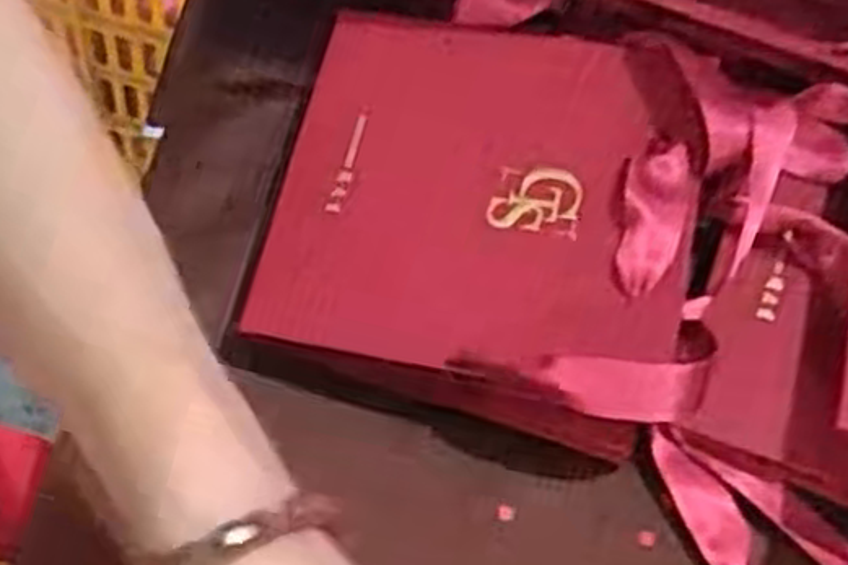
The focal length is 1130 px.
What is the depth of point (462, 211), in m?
0.368
